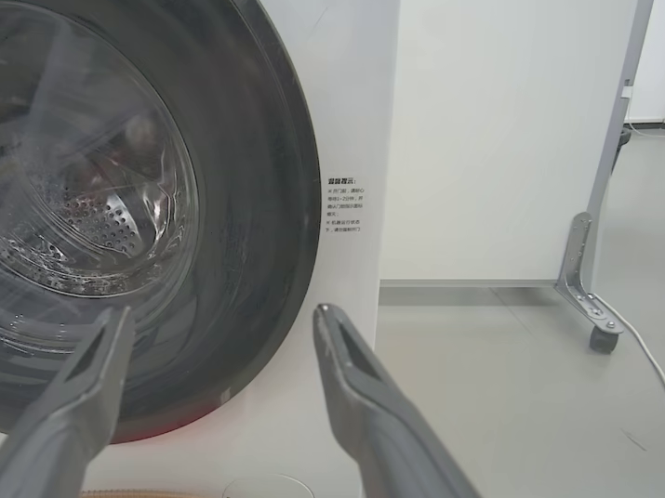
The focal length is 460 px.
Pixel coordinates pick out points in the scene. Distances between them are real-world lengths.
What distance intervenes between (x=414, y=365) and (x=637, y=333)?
0.499 metres

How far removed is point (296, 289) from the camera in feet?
1.310

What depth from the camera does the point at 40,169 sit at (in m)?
0.400

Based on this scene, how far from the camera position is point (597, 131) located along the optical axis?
1063 millimetres

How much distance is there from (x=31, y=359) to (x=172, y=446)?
17.8cm

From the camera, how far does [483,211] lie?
108.2 cm

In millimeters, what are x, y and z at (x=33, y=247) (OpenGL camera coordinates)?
(-300, 5, -423)

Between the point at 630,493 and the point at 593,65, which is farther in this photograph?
the point at 593,65

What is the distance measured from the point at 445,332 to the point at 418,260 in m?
0.172

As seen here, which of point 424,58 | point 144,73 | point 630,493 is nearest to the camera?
point 144,73

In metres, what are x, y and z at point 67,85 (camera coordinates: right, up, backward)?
(-0.218, 0.137, -0.366)

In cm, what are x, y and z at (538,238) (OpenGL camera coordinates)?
(44.0, 1.8, -112.2)

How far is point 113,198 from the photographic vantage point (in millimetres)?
419

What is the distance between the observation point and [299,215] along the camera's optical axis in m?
0.379

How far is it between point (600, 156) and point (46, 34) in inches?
41.61

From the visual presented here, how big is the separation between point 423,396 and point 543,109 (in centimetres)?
60.9

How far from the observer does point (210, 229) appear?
38.9cm

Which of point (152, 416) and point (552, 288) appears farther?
point (552, 288)

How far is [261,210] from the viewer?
37.8 centimetres

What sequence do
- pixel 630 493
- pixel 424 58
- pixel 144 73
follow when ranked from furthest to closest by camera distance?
1. pixel 424 58
2. pixel 630 493
3. pixel 144 73

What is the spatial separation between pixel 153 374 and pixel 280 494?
9.04 inches

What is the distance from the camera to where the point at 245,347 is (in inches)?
16.15

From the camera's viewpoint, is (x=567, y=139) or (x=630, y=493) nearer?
(x=630, y=493)
